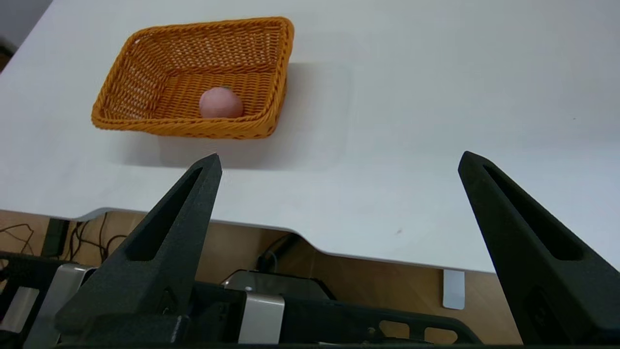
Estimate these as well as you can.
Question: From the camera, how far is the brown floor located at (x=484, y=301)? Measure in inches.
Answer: approx. 38.0 in

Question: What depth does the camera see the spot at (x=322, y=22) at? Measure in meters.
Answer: approx. 0.582 m

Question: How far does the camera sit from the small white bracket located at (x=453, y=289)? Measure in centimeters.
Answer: approx. 99.2 cm

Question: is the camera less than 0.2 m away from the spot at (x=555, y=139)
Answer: no

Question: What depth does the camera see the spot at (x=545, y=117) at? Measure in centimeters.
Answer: approx. 40.6 cm

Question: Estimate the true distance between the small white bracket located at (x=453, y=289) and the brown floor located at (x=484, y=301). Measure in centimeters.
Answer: approx. 9.3 cm

